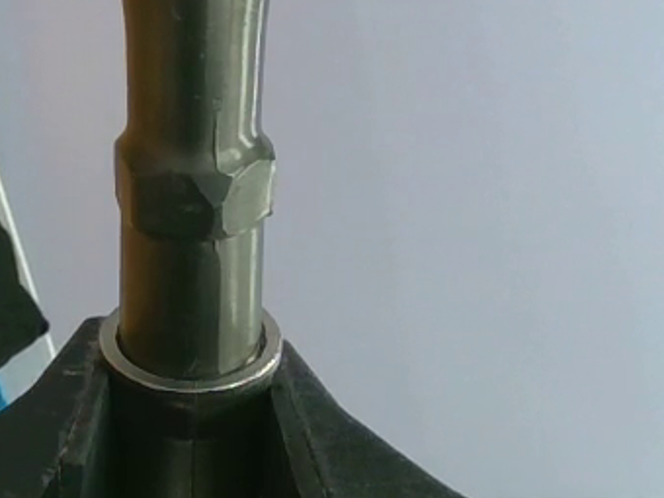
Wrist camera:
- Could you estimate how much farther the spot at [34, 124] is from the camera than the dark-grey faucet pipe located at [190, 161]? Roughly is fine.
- ~0.80 m
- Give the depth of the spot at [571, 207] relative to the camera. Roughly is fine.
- ~0.88 m
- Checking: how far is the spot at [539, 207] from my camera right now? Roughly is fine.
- ~0.88 m
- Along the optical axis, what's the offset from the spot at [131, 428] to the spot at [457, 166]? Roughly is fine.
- ~0.77 m
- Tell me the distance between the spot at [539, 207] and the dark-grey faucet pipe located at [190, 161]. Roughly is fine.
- ~0.81 m
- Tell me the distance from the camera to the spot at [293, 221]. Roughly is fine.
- ~0.89 m
